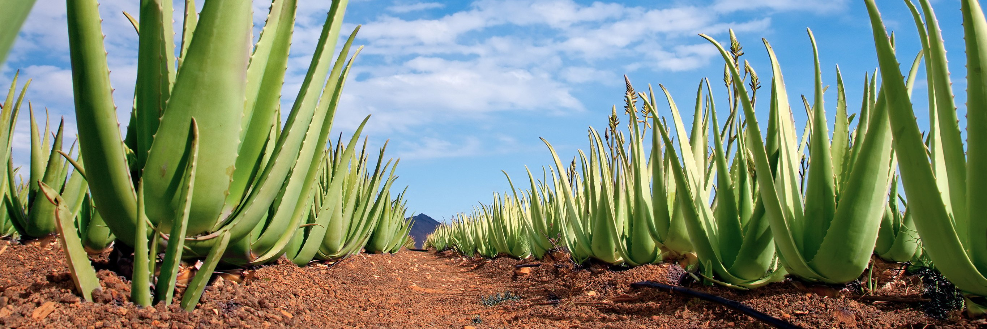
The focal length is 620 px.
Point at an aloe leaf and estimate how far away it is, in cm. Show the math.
Position in the image: (785, 171)
Opposite edges: (712, 38), (800, 276)
Size in the image = √((800 - 712)² + (276 - 38)²) = 254 px
Actual size ≈ 56.0 cm
Depth = focal length · actual size / size in the image = 620 · 56.0 / 254 = 136.7 cm
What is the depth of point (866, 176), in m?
1.261
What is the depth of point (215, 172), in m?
1.142
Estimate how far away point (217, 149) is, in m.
1.137
